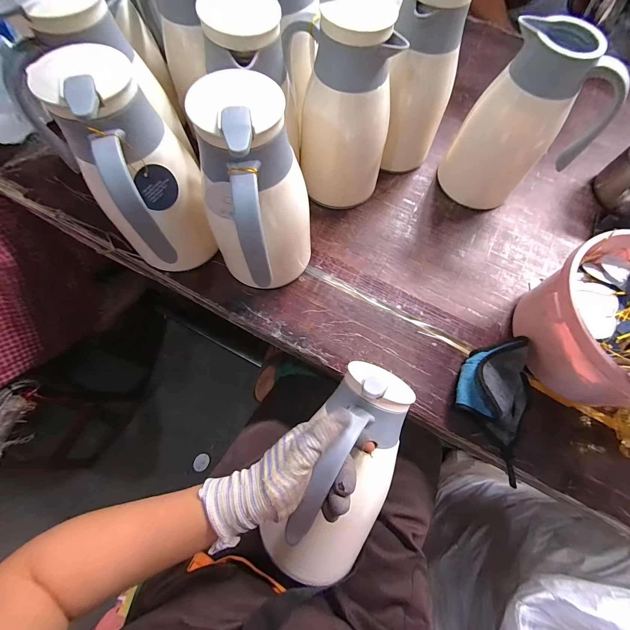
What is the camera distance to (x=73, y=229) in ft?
1.682

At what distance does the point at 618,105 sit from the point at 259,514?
2.106 ft

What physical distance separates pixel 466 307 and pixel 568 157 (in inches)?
10.90

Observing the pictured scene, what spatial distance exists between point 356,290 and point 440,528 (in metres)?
0.643

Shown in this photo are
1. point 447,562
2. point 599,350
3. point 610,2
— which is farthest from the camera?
point 610,2

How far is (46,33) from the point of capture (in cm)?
33.0

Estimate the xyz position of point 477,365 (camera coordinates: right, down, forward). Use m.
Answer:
(0.225, 0.070, 0.424)

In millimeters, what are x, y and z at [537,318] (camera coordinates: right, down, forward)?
(296, 4, 407)

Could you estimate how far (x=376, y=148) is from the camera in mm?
462

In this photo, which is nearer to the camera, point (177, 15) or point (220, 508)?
point (220, 508)

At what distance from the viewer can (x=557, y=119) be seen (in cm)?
42.9

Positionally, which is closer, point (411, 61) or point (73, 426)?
point (411, 61)

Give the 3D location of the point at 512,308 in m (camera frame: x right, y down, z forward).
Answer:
(0.314, -0.011, 0.488)

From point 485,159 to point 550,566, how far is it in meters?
0.658

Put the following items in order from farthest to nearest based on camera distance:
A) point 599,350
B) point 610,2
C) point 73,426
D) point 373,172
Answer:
point 610,2 > point 73,426 > point 373,172 > point 599,350

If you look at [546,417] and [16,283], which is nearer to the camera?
[546,417]

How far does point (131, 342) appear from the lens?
0.984m

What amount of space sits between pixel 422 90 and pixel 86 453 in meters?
1.240

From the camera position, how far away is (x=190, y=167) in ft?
1.247

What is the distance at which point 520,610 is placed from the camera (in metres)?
0.392

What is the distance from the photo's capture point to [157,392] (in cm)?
102.0

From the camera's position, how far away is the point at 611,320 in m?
0.368

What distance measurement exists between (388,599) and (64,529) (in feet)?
1.279
